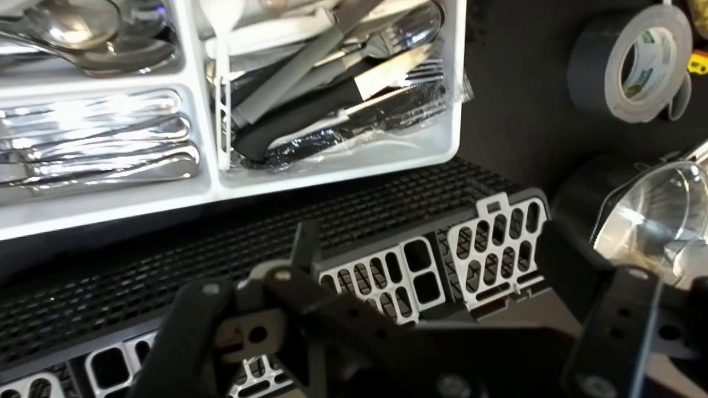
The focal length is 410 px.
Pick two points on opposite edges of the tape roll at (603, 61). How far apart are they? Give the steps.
Real size ≈ 13.0 cm
Opposite edges: (569, 57), (687, 66)
Size in pixels = √((687 - 569)² + (66 - 57)²) = 118 px
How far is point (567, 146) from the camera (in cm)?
48.7
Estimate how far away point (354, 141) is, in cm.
36.5
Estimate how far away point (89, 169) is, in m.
0.32
